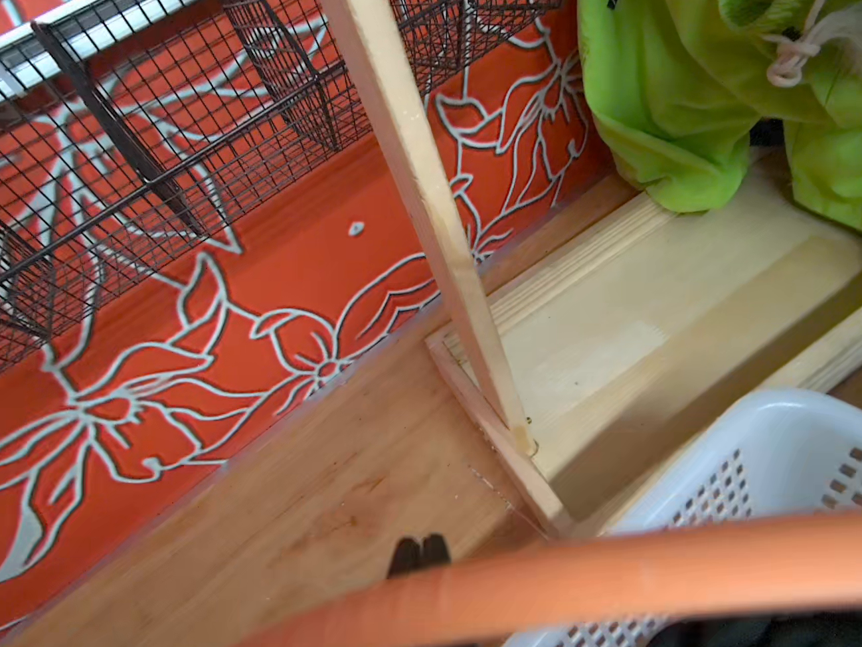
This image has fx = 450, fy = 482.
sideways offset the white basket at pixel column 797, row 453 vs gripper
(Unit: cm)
22.7 cm to the right.
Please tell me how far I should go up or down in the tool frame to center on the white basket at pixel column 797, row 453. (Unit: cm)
10.6 cm down.
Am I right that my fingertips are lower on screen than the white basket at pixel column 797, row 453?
Yes.
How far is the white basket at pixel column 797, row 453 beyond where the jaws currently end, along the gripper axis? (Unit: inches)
About 5.4 in.
